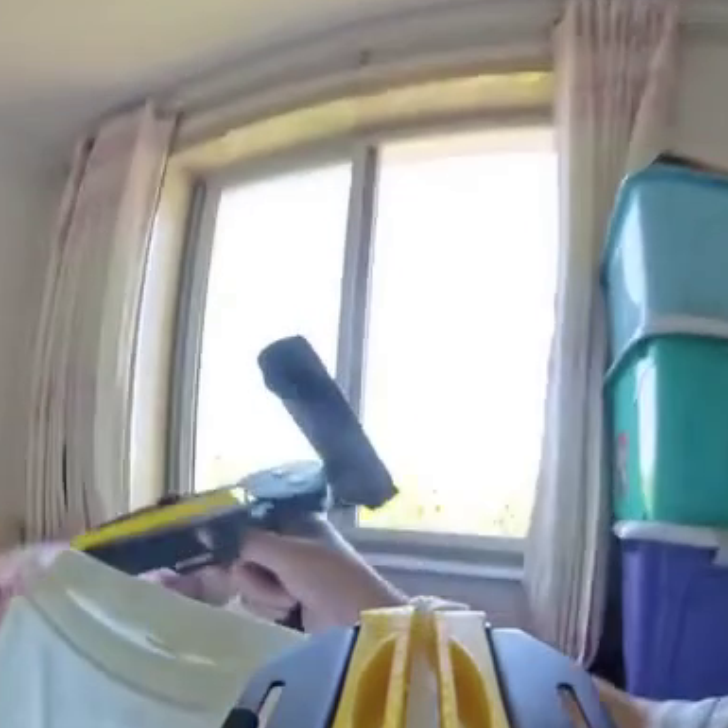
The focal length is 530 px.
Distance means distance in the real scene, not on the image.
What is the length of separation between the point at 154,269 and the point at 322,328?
90.2 cm

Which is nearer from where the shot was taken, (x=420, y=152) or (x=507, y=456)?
(x=507, y=456)

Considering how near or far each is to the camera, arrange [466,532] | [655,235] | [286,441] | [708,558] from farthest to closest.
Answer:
1. [286,441]
2. [466,532]
3. [655,235]
4. [708,558]

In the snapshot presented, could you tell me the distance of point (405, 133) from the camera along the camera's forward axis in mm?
2392

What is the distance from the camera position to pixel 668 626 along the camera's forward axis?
0.769m

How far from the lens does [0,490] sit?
2.426 meters

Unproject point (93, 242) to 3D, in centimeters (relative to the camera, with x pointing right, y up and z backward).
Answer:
(-127.7, 67.3, -251.1)

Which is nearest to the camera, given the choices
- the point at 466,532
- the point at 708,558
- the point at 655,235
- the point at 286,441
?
the point at 708,558

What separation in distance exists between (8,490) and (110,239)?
52.82 inches

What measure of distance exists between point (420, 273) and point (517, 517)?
1.047 m

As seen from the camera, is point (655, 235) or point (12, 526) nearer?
point (655, 235)

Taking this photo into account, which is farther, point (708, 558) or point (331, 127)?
point (331, 127)

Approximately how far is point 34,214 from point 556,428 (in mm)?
2942

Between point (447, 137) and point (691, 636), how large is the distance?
2158mm

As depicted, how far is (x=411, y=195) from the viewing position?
2.344m

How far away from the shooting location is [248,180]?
9.095 ft

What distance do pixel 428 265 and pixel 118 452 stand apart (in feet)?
4.979

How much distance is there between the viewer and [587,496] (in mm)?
1338

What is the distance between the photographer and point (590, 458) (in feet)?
4.453

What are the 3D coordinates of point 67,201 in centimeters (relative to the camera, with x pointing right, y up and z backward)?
(-153.9, 98.6, -270.4)

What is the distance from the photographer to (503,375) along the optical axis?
6.463 ft

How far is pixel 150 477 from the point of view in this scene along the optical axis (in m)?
2.369

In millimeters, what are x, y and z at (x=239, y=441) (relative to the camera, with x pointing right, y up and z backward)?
(-571, -330, -2432)
